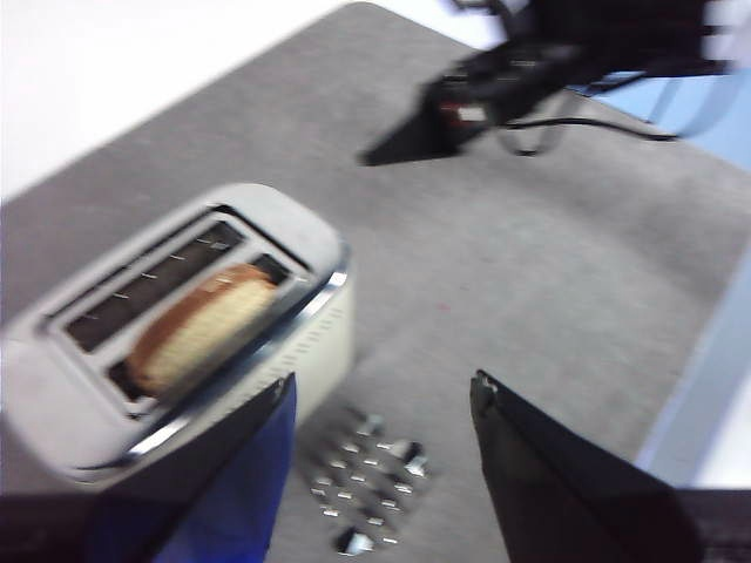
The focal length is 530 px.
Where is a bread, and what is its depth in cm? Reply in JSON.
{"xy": [236, 296], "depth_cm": 37.0}
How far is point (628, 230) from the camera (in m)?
0.69
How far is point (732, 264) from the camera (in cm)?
65.4
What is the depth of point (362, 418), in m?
0.53
